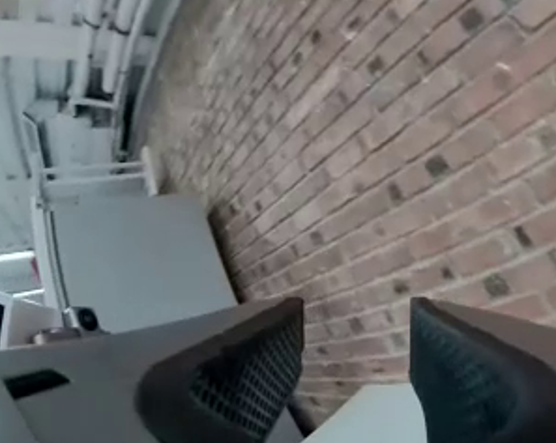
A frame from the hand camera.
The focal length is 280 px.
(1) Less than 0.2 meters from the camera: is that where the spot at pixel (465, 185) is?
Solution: no
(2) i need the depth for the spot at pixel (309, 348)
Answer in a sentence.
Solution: The depth of the spot at pixel (309, 348) is 0.886 meters.
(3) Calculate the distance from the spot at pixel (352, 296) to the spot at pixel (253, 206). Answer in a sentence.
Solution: The actual distance between the spot at pixel (352, 296) and the spot at pixel (253, 206) is close to 0.443 meters.
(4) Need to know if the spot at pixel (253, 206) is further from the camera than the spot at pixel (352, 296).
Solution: yes
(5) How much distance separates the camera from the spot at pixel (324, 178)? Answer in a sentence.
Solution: From where the picture was taken, the spot at pixel (324, 178) is about 0.675 meters away.
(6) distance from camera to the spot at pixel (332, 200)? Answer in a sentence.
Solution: In camera coordinates, the spot at pixel (332, 200) has a depth of 0.672 meters.
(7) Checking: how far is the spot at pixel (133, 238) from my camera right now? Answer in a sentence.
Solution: The depth at the spot at pixel (133, 238) is 0.942 meters.
